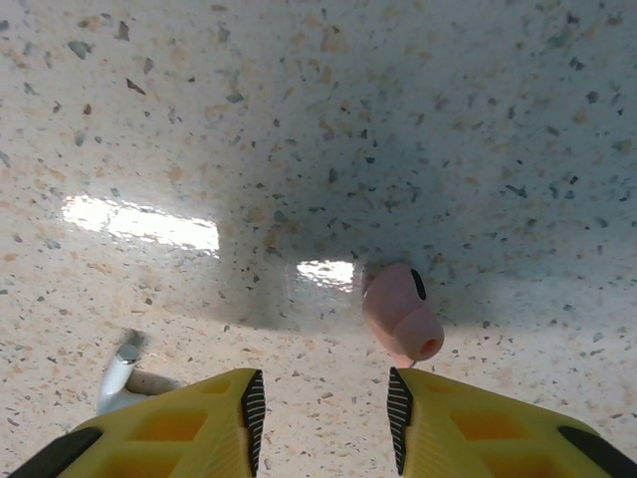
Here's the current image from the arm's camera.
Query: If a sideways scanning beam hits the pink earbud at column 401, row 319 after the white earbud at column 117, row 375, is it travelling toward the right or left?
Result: right
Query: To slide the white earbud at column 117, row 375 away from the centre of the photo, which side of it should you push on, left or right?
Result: right
